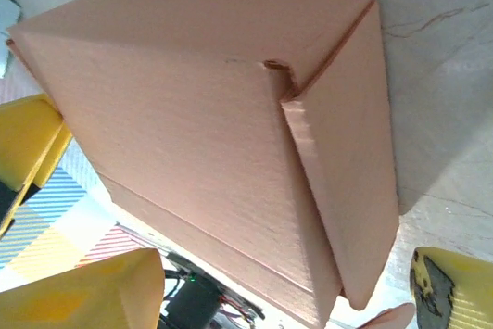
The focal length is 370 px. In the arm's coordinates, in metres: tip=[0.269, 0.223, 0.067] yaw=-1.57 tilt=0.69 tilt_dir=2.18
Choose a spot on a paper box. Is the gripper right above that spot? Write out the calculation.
Paper box: pixel (227, 115)
Going straight down, the gripper lands at: (307, 235)
Offset right in the picture ≈ -0.024 m
Offset up in the picture ≈ 0.031 m
Picture right, in the arm's axes = (cos(yaw), sin(yaw)) = (cos(-1.57), sin(-1.57)) = (0.001, -1.000)
Picture up, in the arm's axes = (-sin(yaw), cos(yaw)) = (1.000, 0.001)
Move = offset right * picture right + offset up * picture up = -0.024 * (0.001, -1.000) + 0.031 * (1.000, 0.001) = (0.031, 0.024) m
New position = tip + move = (0.269, 0.223) + (0.031, 0.024) = (0.300, 0.247) m
Length of the move = sqrt(0.031^2 + 0.024^2) = 0.039 m
Lined up (within 0.02 m)? 0.039 >= 0.02, so no
